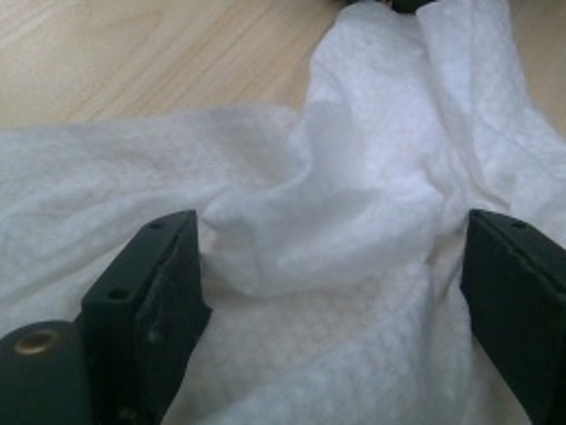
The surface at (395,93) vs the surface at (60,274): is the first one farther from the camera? yes
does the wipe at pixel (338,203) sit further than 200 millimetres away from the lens no
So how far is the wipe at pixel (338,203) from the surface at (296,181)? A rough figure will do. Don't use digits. ten millimetres
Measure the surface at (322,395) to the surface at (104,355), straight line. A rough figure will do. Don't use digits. thirty-six millimetres
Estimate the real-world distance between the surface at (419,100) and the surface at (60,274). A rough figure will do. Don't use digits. ninety millimetres
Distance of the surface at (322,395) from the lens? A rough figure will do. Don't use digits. seventy-nine millimetres
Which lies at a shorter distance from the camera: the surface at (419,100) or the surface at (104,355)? the surface at (104,355)
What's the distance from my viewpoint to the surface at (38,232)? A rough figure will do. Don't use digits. ninety-nine millimetres
